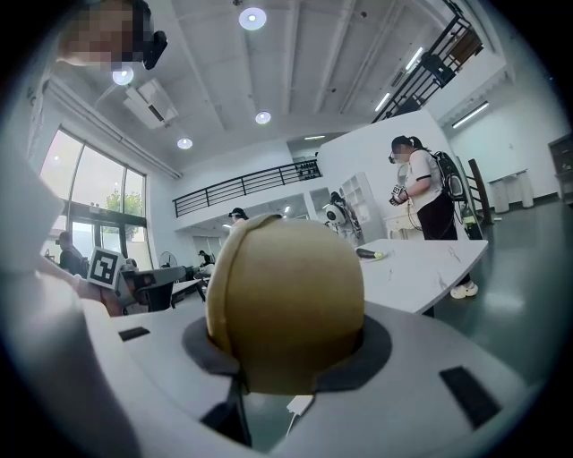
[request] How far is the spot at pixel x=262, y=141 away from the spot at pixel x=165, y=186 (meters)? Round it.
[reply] 4.3
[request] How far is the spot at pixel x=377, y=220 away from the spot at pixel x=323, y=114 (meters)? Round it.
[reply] 5.6
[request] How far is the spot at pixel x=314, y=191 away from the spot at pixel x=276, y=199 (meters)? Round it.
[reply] 1.5
